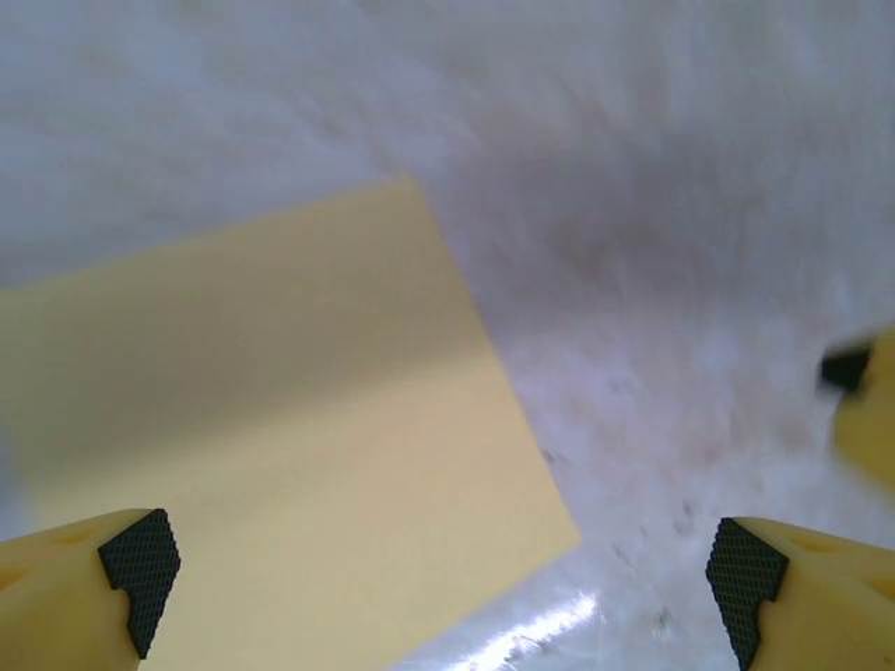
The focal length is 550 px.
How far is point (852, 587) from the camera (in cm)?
6.7
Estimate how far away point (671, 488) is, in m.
0.273
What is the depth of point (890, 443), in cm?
12.0
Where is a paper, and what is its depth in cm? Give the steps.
Position in the image: (284, 380)
Opposite edges: (44, 526), (508, 385)
Size in pixels = √((508 - 44)² + (526 - 385)²) = 485 px
Actual size ≈ 18.7 cm
Distance from the camera = focal length · actual size / size in pixels = 550 · 18.7 / 485 = 21.2 cm
